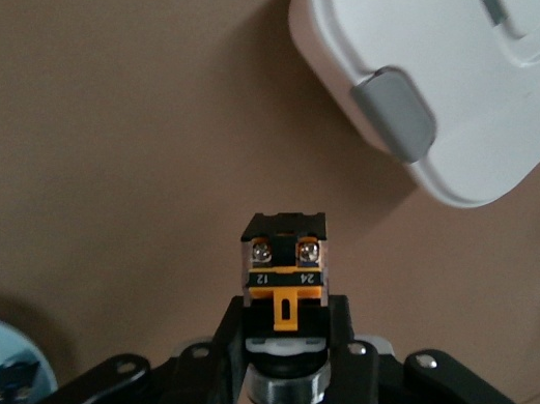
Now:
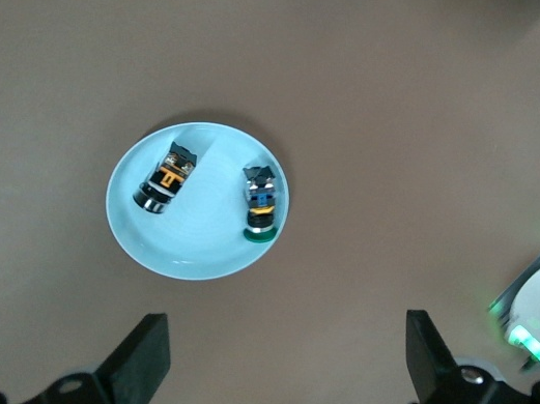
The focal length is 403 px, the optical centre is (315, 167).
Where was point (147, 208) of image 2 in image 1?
out of view
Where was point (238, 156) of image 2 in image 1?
[1, 350]
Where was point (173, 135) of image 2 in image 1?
out of view
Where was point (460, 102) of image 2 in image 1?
hidden
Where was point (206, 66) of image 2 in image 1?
out of view
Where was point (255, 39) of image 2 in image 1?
[46, 215]
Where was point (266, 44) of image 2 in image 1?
[60, 220]
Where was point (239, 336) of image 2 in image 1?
out of view
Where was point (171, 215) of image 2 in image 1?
out of view
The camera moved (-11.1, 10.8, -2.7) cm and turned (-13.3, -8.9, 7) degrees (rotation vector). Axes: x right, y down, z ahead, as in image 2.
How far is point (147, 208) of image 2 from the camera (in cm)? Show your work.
Match in image 1: out of view, so can't triangulate
Estimated depth ≈ 39.0 cm
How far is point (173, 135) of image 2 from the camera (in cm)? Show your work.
Match in image 1: out of view, so can't triangulate
Estimated depth ≈ 40.3 cm
